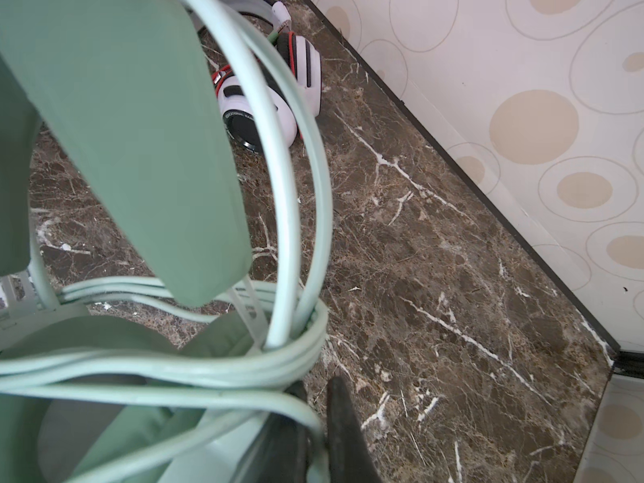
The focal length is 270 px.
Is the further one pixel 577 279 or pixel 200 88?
pixel 577 279

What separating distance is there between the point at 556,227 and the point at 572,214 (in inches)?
1.31

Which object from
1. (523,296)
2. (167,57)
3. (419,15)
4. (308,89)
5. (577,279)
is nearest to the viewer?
(167,57)

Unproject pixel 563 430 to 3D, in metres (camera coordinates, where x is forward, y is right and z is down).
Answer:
(0.406, 0.353, 0.260)

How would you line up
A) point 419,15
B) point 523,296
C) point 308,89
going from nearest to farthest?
point 308,89
point 419,15
point 523,296

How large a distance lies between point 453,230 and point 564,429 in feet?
1.030

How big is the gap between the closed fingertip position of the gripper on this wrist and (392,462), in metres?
0.323

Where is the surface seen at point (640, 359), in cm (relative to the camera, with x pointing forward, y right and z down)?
(47.5, 54.5, 18.9)

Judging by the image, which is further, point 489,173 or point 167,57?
point 489,173

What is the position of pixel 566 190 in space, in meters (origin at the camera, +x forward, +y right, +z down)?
(0.404, 0.360, -0.070)

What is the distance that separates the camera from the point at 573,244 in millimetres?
445

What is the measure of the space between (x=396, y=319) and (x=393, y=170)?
8.30 inches

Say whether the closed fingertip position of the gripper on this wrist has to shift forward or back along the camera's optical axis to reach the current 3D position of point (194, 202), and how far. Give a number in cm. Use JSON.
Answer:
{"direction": "back", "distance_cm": 2.1}

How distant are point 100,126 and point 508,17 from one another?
0.447 metres

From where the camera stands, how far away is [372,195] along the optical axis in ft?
1.331

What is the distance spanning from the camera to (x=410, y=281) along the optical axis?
0.391 metres

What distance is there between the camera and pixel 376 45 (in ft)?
1.504

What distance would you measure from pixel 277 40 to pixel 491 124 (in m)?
0.333

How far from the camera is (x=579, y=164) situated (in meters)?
0.372

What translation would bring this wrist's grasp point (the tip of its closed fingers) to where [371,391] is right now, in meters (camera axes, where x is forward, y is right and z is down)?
(0.249, 0.064, 0.126)

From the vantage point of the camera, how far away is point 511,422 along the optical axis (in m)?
0.386

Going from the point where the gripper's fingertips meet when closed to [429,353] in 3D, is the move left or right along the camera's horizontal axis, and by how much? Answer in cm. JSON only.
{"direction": "right", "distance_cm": 14.9}

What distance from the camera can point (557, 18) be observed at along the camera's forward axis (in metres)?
0.300

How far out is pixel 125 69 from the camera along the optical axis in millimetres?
63

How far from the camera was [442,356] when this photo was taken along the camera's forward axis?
38.0 cm

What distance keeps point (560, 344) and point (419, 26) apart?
51.0 cm

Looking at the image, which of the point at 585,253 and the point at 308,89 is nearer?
the point at 308,89
